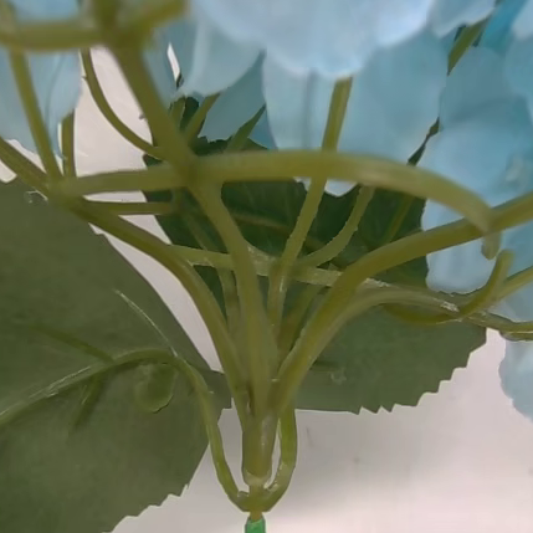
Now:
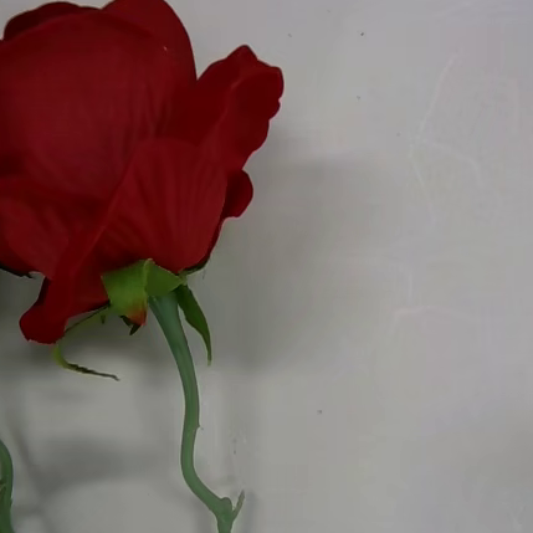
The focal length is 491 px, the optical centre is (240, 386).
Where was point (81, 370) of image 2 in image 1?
out of view
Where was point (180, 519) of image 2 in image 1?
out of view
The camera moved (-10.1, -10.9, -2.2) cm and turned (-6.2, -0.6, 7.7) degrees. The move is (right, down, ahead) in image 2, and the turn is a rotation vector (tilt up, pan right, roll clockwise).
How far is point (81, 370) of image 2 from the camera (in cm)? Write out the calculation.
Match in image 1: out of view, so can't triangulate
Depth by eye ≈ 17.5 cm
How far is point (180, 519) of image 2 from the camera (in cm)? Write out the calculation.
Match in image 1: out of view, so can't triangulate
Depth by eye ≈ 18.7 cm
